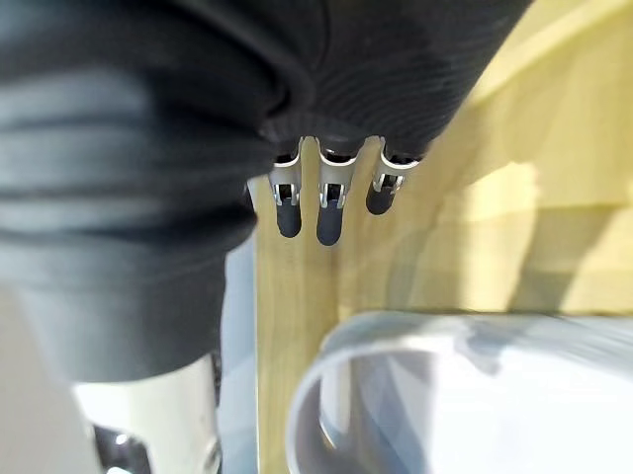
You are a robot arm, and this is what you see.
point (401, 176) depth estimate = 12 centimeters
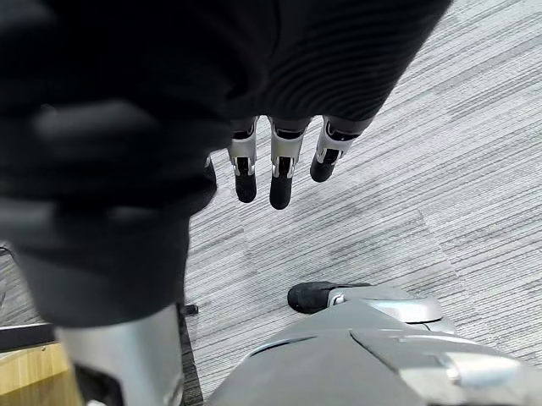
point (275, 196) depth estimate = 19 centimeters
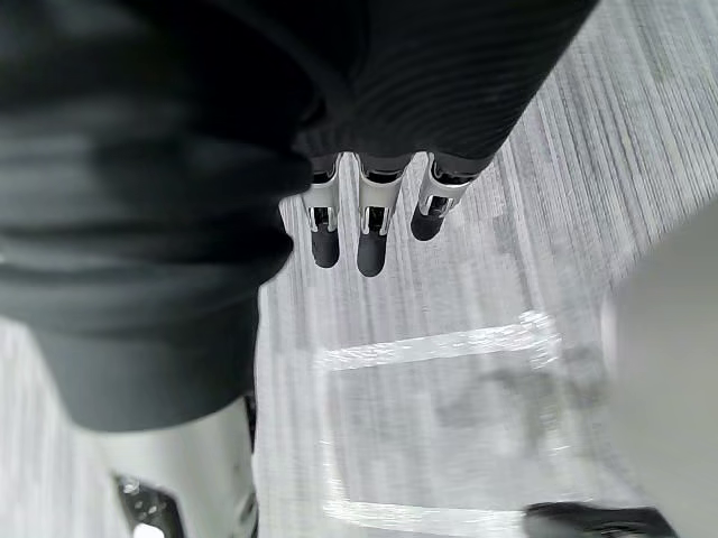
point (427, 30) depth estimate = 5 centimeters
